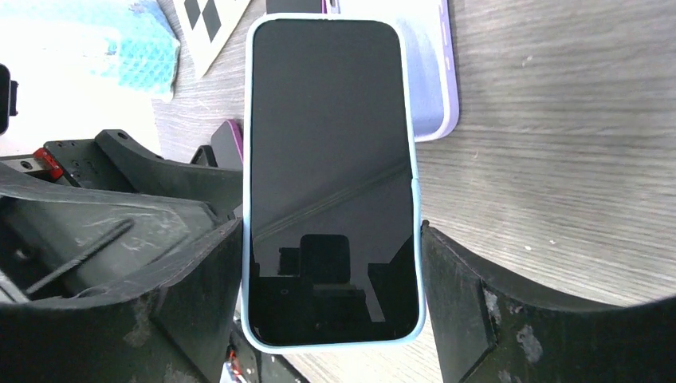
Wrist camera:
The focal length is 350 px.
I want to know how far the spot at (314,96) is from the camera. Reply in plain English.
Estimated at 15.2 cm.
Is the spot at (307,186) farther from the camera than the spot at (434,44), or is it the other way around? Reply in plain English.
I'd go with the spot at (434,44).
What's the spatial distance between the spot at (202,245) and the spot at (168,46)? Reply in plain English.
Roughly 42.5 cm.
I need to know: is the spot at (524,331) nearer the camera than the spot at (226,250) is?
Yep
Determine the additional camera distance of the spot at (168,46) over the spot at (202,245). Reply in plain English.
32.8 cm.
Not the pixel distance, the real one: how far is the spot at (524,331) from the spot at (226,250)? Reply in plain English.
Roughly 9.2 cm.
